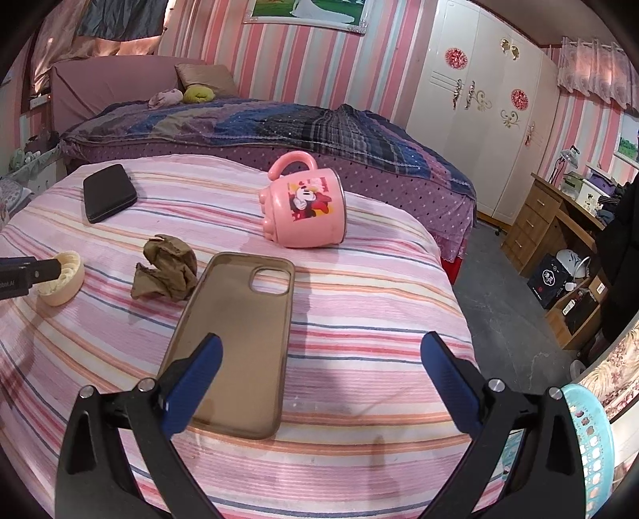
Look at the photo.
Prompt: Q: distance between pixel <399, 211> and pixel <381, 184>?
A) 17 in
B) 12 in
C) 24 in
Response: A

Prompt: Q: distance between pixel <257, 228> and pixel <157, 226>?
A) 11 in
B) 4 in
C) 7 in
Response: B

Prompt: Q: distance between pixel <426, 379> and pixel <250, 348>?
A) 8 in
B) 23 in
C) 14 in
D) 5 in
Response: D

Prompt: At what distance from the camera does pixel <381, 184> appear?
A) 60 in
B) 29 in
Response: B

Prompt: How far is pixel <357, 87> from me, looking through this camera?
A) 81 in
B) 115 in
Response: A

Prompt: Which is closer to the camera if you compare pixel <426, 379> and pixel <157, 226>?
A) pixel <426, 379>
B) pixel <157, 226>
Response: A

